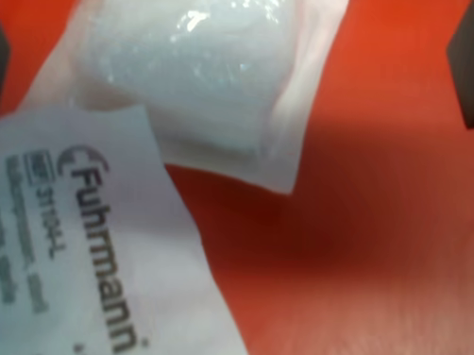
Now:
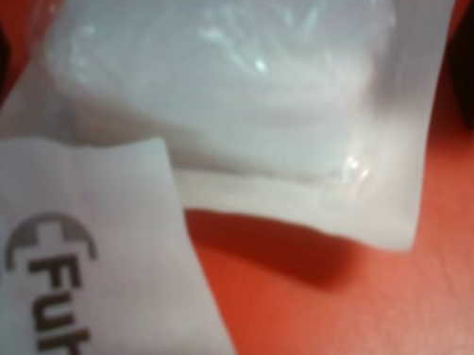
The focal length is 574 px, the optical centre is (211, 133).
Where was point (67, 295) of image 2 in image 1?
[95, 188]
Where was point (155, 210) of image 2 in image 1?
[142, 146]
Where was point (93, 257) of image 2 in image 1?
[107, 170]
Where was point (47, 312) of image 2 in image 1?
[85, 197]
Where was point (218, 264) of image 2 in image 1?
[182, 188]
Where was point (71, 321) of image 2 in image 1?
[98, 201]
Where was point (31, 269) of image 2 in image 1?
[73, 175]
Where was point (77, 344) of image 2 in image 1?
[103, 213]
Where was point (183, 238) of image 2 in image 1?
[160, 162]
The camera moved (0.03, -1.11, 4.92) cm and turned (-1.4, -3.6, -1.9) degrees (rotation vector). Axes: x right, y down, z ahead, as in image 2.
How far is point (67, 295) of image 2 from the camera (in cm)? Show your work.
Same point in image 1: (95, 188)
Lens distortion: small
With the camera's turn undone = (95, 188) rotated by (1.4, 3.6, 1.9) degrees = (131, 170)
Shift in y = 170 − 295 = -125 px
Pixels from centre = 170 − 133 = 37 px
Depth = (focal length × move down − pixels from centre × move ahead) ÷ shift = (574 × (-1.11) − 37 × 4.92) ÷ (-125) = (-637.14 − 182.04) ÷ (-125) = -819.18 ÷ (-125) = 6.6 cm
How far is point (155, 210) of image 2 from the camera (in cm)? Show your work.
Same point in image 1: (142, 146)
Lens distortion: small
With the camera's turn undone = (142, 146) rotated by (1.4, 3.6, 1.9) degrees = (178, 130)
Shift in y = 130 − 210 = -80 px
Pixels from centre = 130 − 133 = -3 px
Depth = (focal length × move down − pixels from centre × move ahead) ÷ shift = (574 × (-1.11) − (-3) × 4.92) ÷ (-80) = (-637.14 − (-14.76)) ÷ (-80) = -622.38 ÷ (-80) = 7.8 cm
